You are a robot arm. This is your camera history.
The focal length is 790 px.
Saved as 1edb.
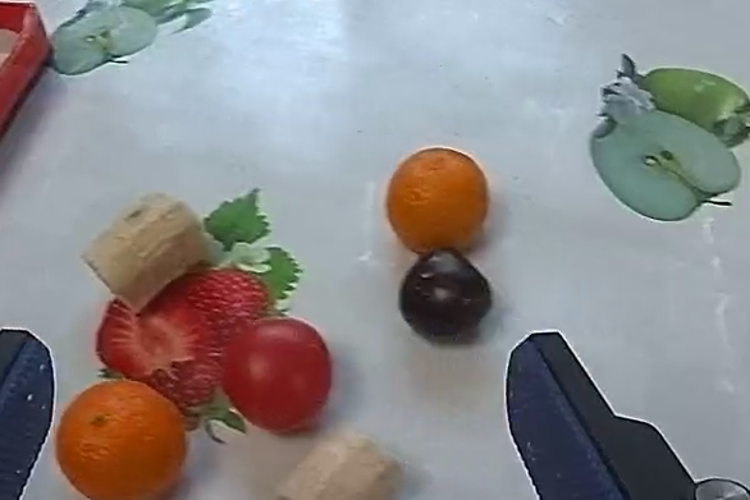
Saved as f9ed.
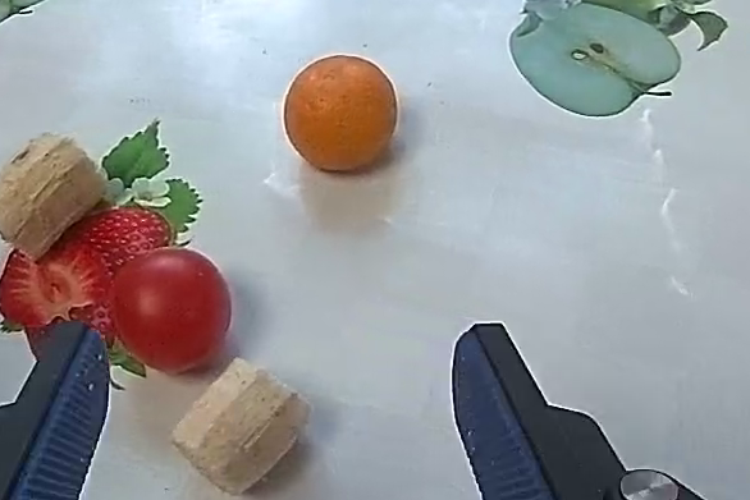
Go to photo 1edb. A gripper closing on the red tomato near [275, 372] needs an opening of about 3.1 centimeters.
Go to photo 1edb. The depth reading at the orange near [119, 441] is 19.1 centimeters.
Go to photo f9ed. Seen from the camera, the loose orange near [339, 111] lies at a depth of 22.7 centimeters.
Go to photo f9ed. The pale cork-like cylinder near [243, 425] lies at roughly 16.7 centimeters from the camera.
